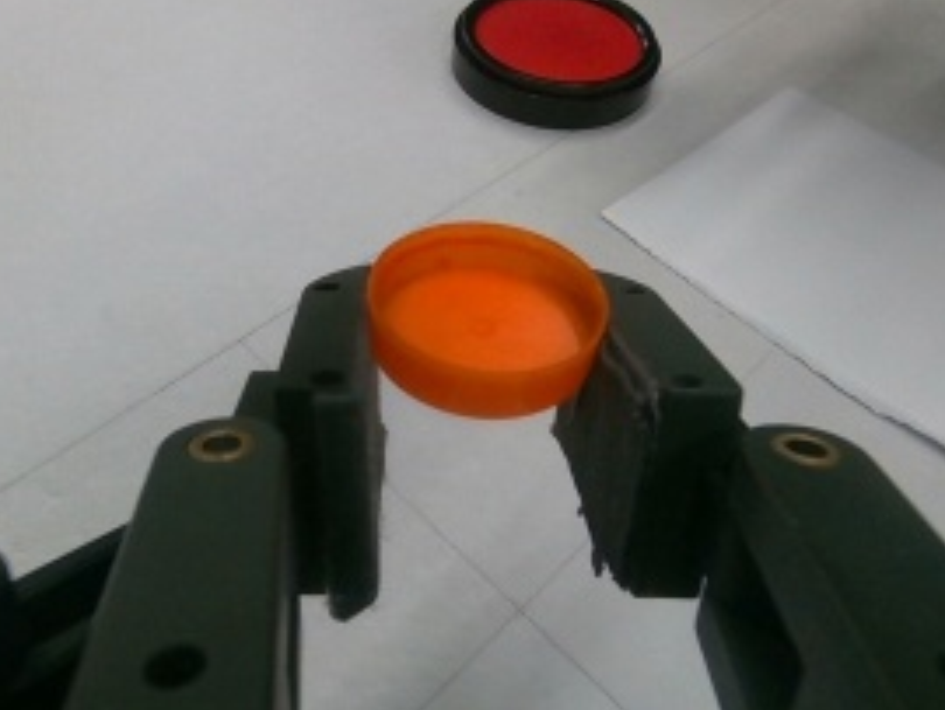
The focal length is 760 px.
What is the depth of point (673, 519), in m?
0.087
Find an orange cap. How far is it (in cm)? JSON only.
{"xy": [488, 309], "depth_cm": 10.6}
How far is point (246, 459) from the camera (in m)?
0.075
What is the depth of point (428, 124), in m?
0.241
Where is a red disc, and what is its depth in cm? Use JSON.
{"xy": [558, 36], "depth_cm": 25.2}
